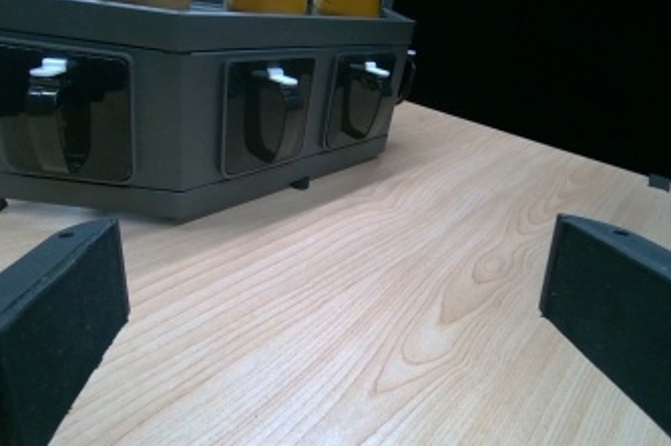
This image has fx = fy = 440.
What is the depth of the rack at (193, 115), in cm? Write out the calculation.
Actual span ≈ 15.0 cm
Edge pixels: (146, 216), (165, 10)
Span in pixels = sqrt((165 - 146)^2 + (216 - 10)^2) = 207 px
Distance from the camera = focal length * actual span / span in pixels = 440 * 15.0 / 207 = 31.9 cm
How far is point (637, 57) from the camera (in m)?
0.81
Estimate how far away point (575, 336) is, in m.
0.09
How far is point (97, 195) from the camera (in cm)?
33.0
